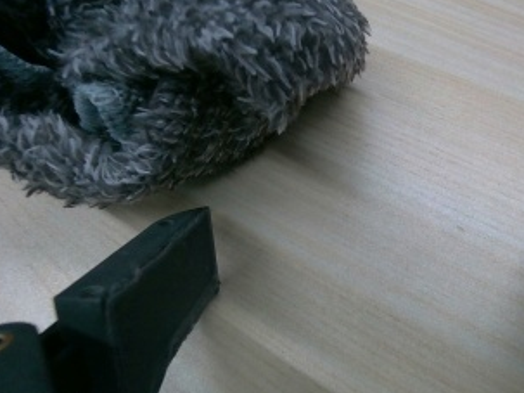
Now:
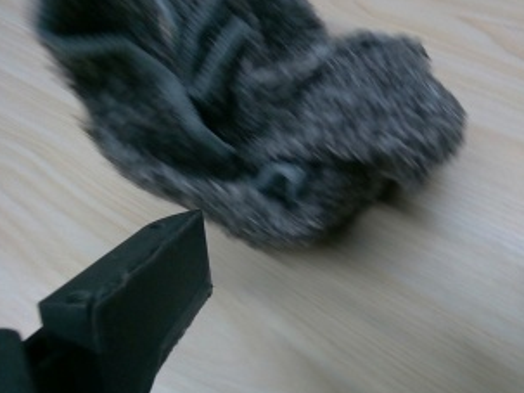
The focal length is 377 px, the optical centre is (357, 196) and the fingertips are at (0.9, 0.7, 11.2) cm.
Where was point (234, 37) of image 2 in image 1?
out of view
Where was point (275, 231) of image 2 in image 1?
[87, 179]
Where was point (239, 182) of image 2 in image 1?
[40, 114]
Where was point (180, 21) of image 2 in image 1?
out of view
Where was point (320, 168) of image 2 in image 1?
[153, 90]
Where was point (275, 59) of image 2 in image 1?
out of view
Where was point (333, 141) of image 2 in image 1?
[142, 39]
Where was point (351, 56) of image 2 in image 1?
out of view
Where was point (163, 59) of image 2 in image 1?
out of view
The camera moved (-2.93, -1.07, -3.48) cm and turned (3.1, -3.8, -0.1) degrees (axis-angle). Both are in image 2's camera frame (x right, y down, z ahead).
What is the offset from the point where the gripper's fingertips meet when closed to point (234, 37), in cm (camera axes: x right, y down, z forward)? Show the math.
Same point in image 1: out of view, so can't triangulate
Estimated depth: about 12.5 cm
Right of the camera = (x - centre x) * depth / focal length = (234 - 357) * 12.5 / 377 = -4.1 cm
Down from the camera = (y - centre y) * depth / focal length = (37 - 196) * 12.5 / 377 = -5.3 cm
From the fingertips = (right, down, depth) - fingertips = (-4.1, -5.3, 12.5) - (0.9, 0.7, 11.2) = (-5.0, -6.0, 1.3) cm
Would the fingertips close on that exact spot? no
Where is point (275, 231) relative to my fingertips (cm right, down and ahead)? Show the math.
Same point in image 1: (87, 179)
Lens distortion: small
Corrected for the turn = (87, 179) rotated by (-3.1, 3.8, 0.1) degrees = (123, 199)
Disparity in x = 123 - 275 = -152 px
Pixels from centre = 123 - 357 = -234 px
Depth = (focal length * move right - pixels from centre * move ahead) / disparity = (377 * (-2.93) - (-234) * (-3.48)) / (-152) = (-1104.61 - 814.32) / (-152) = -1918.93 / (-152) = 12.6 cm
Right of the camera = (x - centre x) * depth / focal length = (275 - 357) * 12.6 / 377 = -2.7 cm
Down from the camera = (y - centre y) * depth / focal length = (231 - 196) * 12.6 / 377 = 1.2 cm
From the fingertips = (right, down, depth) - fingertips = (-2.7, 1.2, 12.6) - (0.9, 0.7, 11.2) = (-3.6, 0.5, 1.4) cm
Would the fingertips close on that exact spot? maybe
